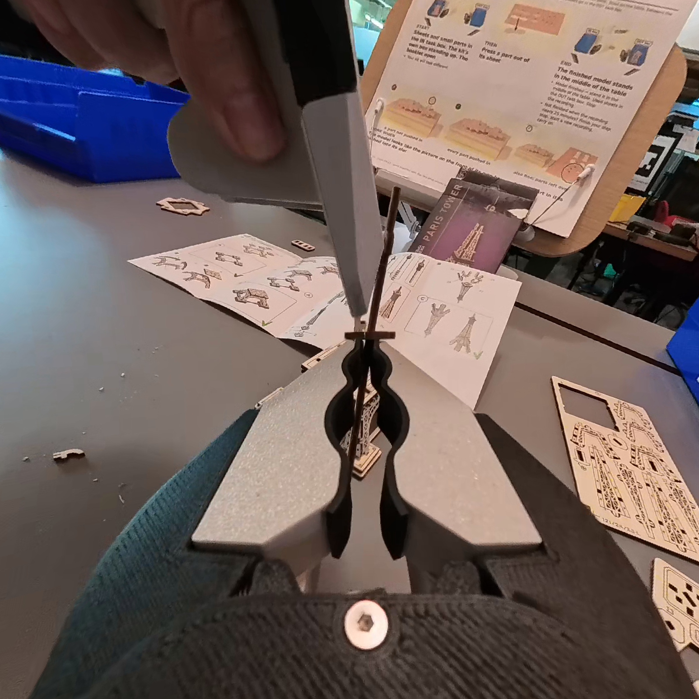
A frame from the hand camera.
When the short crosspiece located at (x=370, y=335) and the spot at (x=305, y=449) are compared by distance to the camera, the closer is the spot at (x=305, y=449).
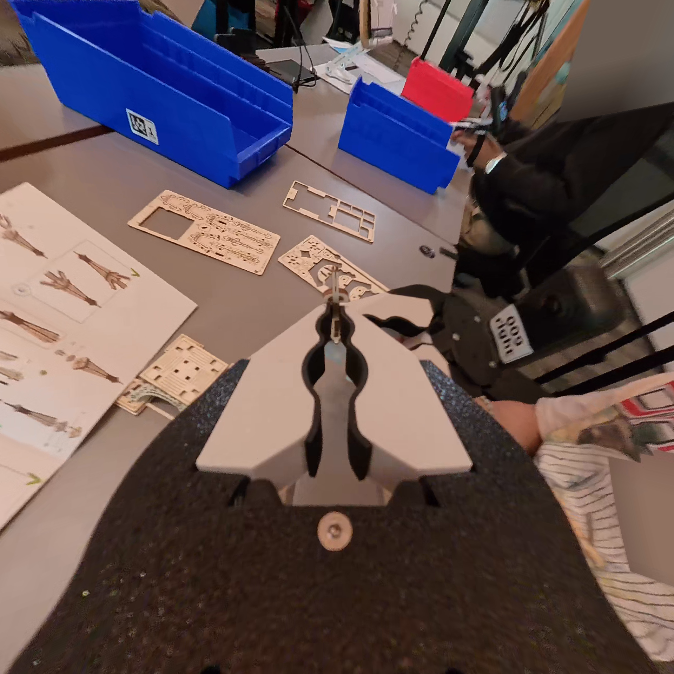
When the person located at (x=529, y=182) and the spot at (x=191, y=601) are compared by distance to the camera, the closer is the spot at (x=191, y=601).
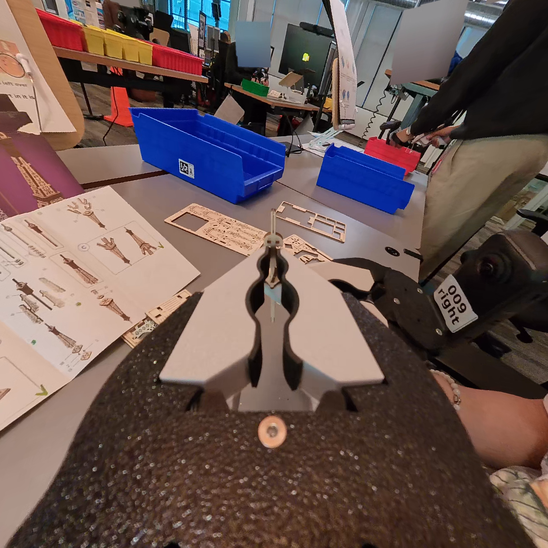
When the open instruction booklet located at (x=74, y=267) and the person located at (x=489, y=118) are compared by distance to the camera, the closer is the open instruction booklet.
